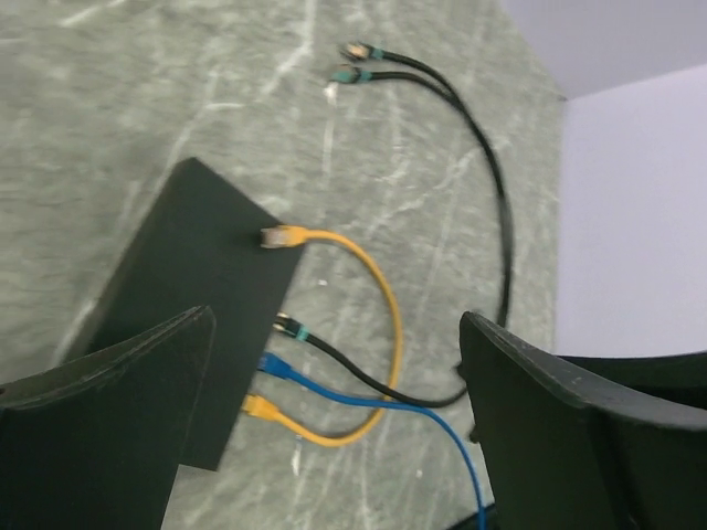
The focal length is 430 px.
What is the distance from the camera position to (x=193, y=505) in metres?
0.269

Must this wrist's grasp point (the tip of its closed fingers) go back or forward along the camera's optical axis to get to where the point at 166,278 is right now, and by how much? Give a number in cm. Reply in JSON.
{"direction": "forward", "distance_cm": 8.4}

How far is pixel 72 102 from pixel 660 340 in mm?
843

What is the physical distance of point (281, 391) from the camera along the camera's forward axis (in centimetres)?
32.1

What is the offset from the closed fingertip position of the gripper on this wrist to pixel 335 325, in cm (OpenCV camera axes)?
(-0.8, 3.1, 21.6)

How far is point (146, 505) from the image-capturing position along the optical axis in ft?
0.339

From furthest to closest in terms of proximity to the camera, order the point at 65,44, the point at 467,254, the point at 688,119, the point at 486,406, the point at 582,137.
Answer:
the point at 582,137, the point at 688,119, the point at 467,254, the point at 65,44, the point at 486,406

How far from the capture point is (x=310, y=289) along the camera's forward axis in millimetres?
346

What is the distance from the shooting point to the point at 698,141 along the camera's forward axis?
70.9 cm

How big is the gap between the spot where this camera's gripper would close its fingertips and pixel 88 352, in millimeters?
134

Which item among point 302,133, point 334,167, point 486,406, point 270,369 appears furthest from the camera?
point 334,167

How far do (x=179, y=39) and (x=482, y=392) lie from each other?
0.272 meters

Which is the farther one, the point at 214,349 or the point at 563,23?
the point at 563,23

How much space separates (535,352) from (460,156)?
463 mm

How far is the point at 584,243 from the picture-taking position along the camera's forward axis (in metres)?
0.808

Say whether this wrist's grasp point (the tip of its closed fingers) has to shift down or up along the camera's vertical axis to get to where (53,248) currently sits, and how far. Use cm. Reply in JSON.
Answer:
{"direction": "up", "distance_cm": 2.7}

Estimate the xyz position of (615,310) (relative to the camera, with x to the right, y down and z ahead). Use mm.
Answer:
(468, 76, 759)

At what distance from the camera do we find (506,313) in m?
0.615

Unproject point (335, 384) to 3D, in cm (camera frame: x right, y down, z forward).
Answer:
(-1.4, 9.8, 36.4)

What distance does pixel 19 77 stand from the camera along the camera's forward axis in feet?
0.682

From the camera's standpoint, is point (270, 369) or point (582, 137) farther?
point (582, 137)

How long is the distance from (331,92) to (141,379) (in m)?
0.321

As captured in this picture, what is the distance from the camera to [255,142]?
309 millimetres

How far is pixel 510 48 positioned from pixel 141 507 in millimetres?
740

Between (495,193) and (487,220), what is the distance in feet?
0.154

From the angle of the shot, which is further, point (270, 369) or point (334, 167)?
point (334, 167)

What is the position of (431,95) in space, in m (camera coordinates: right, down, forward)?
(0.089, -0.194, 0.484)
